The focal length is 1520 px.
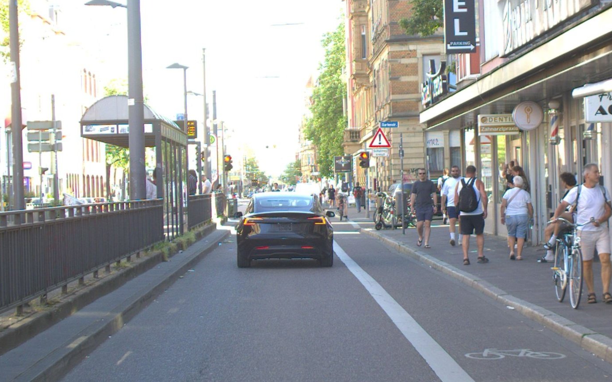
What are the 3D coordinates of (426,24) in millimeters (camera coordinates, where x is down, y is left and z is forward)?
(-6567, -4789, 60327)

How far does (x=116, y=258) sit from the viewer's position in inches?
801

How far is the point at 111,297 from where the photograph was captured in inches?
728

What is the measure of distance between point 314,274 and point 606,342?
497 inches

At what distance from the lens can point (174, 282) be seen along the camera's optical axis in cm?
2199

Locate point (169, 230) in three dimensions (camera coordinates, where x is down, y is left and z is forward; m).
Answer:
(0.75, 2.59, 28.72)

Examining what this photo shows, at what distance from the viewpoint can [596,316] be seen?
54.1 ft

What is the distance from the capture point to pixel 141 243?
23666 mm

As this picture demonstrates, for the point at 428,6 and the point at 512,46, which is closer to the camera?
the point at 512,46

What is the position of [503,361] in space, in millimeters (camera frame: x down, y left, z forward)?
(1475, -1721, 13185)

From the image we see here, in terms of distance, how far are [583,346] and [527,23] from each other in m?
13.7

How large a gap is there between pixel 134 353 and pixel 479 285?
32.1 ft

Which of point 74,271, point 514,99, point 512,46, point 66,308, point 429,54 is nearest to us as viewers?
point 66,308

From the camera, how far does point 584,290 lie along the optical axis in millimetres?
17422

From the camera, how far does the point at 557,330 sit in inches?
623

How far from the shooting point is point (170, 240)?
28.9m

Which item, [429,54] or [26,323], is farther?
[429,54]

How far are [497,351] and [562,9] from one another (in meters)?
10.7

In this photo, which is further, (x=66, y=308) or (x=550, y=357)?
(x=66, y=308)

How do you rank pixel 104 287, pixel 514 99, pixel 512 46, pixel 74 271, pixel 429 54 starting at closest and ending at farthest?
pixel 74 271, pixel 104 287, pixel 514 99, pixel 512 46, pixel 429 54

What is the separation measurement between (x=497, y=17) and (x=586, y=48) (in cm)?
1319

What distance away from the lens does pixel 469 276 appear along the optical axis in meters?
24.9

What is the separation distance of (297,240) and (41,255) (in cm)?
1376
